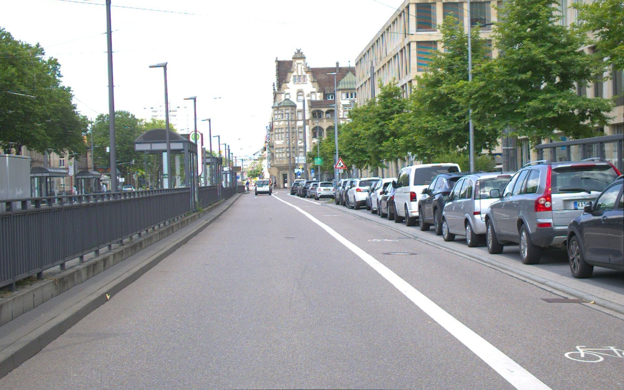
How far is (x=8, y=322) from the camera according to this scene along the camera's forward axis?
33.7ft

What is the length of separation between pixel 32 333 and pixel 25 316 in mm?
1247

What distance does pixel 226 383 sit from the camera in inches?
310

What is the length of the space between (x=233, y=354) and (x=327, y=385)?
5.39ft

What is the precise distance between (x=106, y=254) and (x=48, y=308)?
558 cm

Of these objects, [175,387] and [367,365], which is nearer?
[175,387]

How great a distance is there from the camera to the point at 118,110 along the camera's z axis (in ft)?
68.0

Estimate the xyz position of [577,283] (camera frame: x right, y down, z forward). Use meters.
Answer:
(3.83, 1.31, 15.94)

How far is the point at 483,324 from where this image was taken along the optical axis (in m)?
11.4

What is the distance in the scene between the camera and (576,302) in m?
14.0

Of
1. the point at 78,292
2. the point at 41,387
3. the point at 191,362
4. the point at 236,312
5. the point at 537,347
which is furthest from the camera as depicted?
the point at 78,292

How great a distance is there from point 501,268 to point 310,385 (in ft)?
40.1

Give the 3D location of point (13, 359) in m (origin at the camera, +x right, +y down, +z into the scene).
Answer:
(-2.28, 1.28, 8.56)

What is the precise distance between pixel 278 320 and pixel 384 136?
6221cm

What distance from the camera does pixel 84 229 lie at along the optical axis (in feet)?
50.2

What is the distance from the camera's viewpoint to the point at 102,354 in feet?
30.2

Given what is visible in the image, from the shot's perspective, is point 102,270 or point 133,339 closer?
point 133,339

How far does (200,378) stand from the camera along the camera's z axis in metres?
8.10

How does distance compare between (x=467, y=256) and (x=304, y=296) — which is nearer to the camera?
(x=304, y=296)

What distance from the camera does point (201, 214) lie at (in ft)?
126

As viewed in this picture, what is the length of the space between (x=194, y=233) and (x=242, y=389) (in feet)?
74.5

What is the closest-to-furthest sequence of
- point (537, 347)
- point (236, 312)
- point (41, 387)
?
point (41, 387)
point (537, 347)
point (236, 312)

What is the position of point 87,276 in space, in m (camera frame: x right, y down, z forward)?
(-2.91, 1.11, 14.57)
